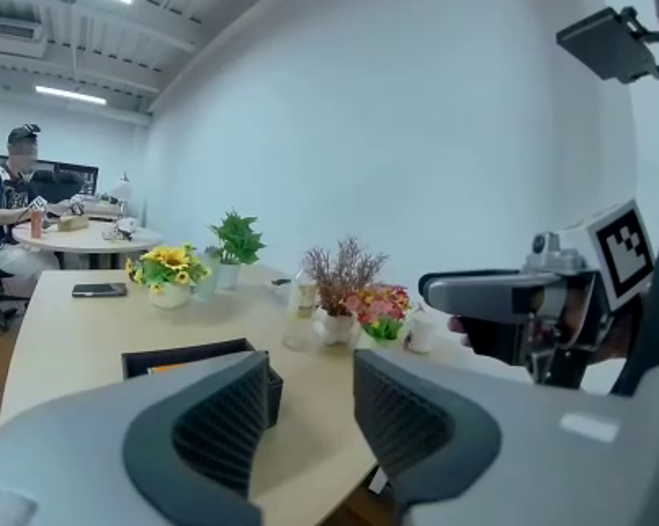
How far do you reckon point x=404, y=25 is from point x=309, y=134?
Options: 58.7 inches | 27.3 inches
27.3 inches
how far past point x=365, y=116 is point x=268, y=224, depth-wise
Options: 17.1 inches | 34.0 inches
17.1 inches
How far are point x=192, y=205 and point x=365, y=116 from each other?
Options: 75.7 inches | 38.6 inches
75.7 inches
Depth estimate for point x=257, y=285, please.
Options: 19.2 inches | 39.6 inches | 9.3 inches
39.6 inches
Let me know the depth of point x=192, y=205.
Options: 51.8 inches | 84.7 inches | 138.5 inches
84.7 inches
